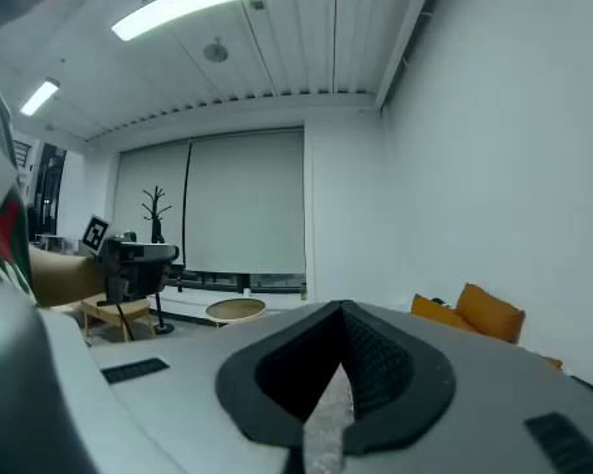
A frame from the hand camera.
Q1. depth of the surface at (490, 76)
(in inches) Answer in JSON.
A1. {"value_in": 17.3}

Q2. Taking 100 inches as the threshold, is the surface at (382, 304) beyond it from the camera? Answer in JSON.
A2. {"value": false}

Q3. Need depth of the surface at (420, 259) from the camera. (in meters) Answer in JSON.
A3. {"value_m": 1.390}

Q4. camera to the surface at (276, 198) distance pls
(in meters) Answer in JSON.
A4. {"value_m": 2.346}

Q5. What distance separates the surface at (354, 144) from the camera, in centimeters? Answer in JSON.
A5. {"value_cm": 205.7}

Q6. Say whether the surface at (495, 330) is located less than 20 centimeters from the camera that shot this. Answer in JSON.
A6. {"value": false}

